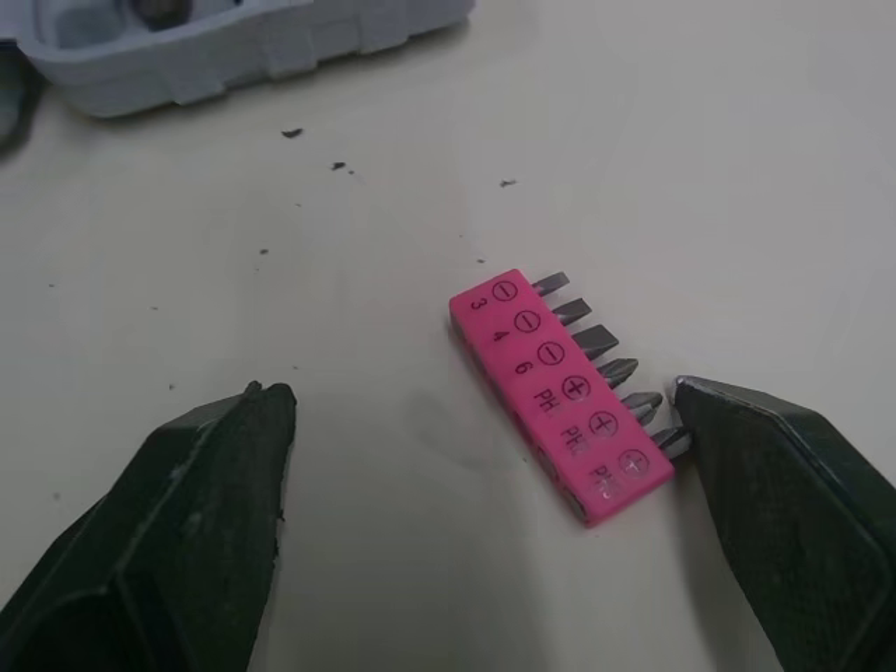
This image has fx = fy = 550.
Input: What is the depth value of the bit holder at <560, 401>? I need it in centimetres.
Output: 9.3 centimetres or so.
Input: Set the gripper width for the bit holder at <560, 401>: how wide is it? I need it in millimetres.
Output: Maybe 17 millimetres.
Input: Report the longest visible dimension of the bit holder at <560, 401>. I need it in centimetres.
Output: Looks like 4.6 centimetres.
